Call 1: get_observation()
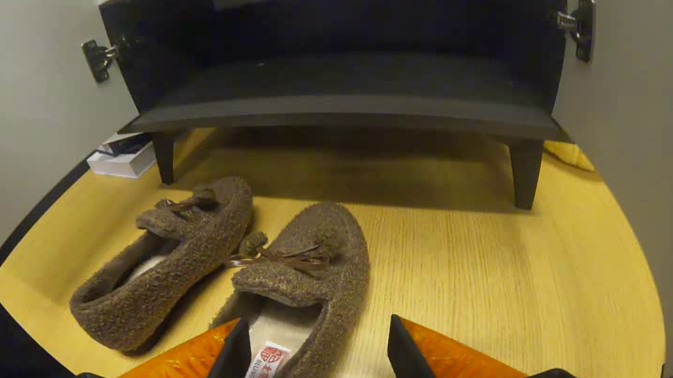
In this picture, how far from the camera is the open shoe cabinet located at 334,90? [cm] 29.3
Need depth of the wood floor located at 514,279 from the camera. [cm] 23.8
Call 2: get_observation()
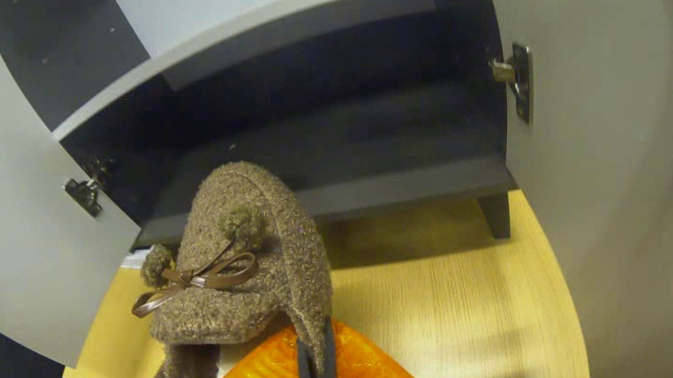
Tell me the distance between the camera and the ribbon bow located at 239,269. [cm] 13.1
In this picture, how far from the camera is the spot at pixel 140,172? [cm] 39.1
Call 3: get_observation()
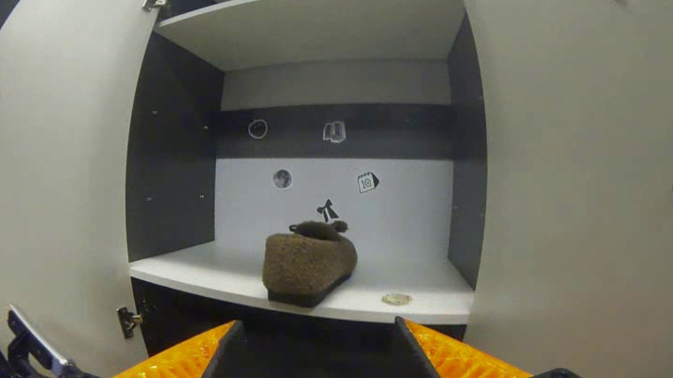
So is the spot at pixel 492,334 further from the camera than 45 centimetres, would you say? No
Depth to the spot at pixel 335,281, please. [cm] 35.3
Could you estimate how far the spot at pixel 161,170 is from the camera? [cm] 47.1
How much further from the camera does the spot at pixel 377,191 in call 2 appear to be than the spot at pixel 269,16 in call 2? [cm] 12.2
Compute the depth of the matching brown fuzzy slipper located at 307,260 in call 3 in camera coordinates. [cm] 30.4
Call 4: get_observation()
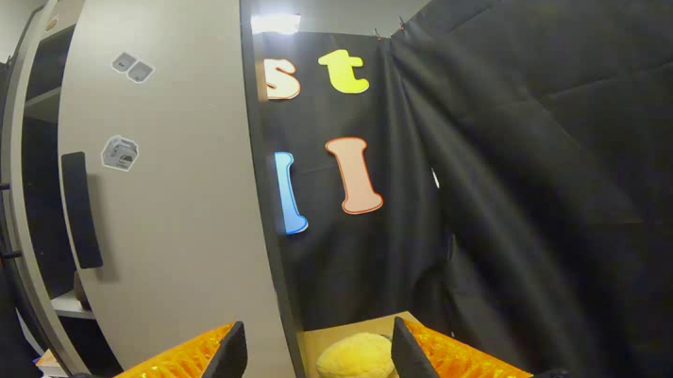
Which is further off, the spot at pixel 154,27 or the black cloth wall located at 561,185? black cloth wall located at 561,185
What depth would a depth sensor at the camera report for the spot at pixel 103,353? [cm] 45.4
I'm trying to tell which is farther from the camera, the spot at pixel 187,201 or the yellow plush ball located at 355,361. yellow plush ball located at 355,361
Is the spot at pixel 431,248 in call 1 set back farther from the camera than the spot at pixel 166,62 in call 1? No
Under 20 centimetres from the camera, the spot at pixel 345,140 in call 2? No
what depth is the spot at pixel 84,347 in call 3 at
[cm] 24.1
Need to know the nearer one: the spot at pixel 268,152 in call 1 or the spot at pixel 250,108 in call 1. spot at pixel 250,108 in call 1
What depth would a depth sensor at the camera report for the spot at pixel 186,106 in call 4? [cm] 34.5
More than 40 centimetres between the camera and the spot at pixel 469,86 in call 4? Yes
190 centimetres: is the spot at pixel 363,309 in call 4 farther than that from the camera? No
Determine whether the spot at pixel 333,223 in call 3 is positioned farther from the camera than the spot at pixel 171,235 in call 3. Yes
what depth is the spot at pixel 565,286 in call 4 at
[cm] 55.4
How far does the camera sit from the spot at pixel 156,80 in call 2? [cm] 46.4
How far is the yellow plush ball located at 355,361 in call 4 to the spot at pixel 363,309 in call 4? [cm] 56.8
